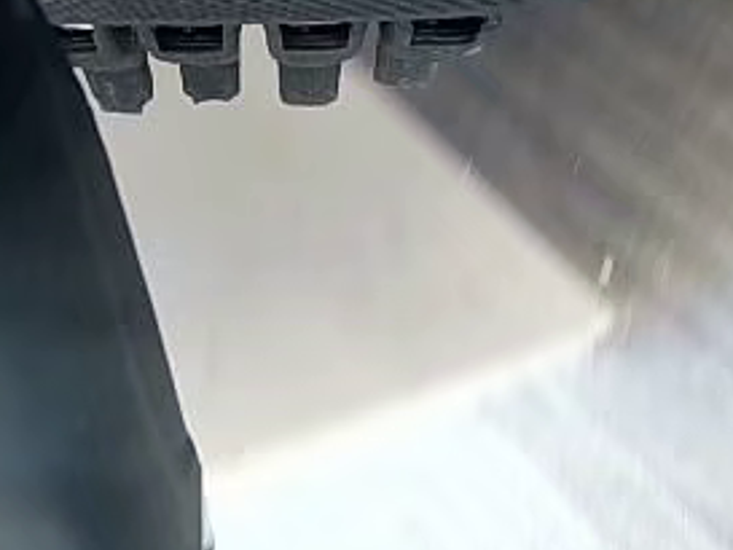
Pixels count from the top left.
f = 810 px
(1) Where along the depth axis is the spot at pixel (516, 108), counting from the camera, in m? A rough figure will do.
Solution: 0.76 m
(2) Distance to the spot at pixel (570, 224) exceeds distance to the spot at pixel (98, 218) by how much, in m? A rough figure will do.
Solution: 0.68 m
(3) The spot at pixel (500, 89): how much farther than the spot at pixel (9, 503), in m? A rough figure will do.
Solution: 0.71 m
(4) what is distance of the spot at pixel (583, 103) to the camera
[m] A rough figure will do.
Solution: 0.72 m
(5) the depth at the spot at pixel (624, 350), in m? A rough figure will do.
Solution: 0.73 m
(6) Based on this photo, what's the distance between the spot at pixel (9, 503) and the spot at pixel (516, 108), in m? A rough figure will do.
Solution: 0.74 m
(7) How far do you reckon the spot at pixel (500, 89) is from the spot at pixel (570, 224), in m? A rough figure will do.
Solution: 0.14 m
